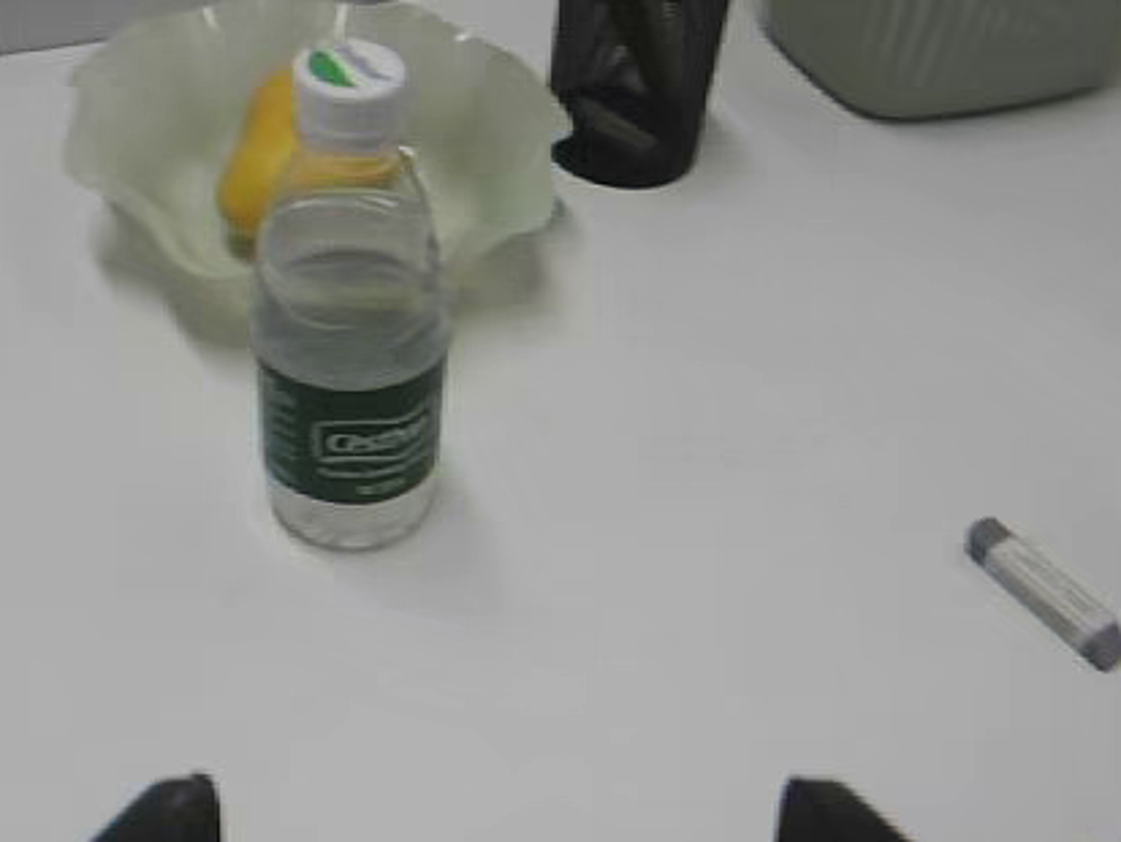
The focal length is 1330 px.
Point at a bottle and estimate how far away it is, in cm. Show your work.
Position in the image: (351, 332)
Edge pixels: (256, 294), (441, 294)
Apparent size = 441 − 256 = 185 px
True size ≈ 5.5 cm
Depth = focal length × true size / apparent size = 1330 × 5.5 / 185 = 39.5 cm
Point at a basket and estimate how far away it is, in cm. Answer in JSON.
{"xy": [926, 14], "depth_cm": 64.6}
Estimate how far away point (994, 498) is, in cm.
50.8
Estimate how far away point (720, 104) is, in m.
0.698
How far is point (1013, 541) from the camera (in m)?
0.480
